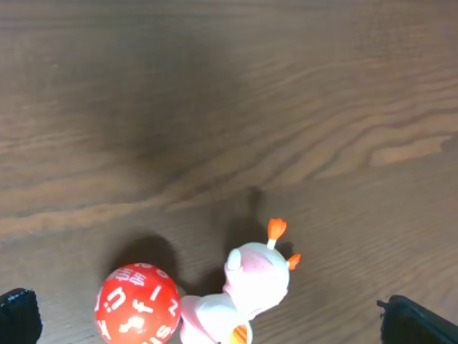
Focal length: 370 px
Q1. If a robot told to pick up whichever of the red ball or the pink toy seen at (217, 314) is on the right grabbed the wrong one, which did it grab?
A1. the red ball

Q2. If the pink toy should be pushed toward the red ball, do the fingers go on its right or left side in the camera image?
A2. right

